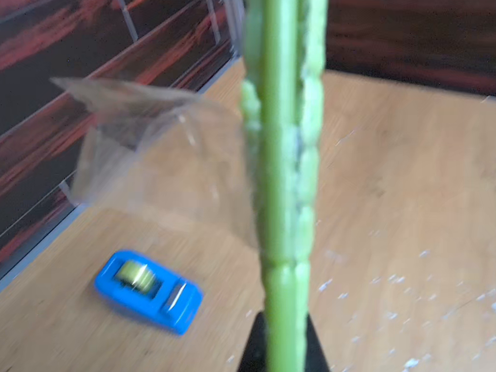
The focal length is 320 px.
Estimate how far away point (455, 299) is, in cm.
36.3
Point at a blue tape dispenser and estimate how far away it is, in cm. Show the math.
Location: (155, 294)
Opposite edges: (103, 268), (195, 315)
Size in pixels = √((195 - 103)² + (315 - 268)²) = 103 px
Actual size ≈ 12.2 cm
Distance = focal length · actual size / size in pixels = 320 · 12.2 / 103 = 37.9 cm
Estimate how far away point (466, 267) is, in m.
0.386
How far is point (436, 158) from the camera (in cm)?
50.9
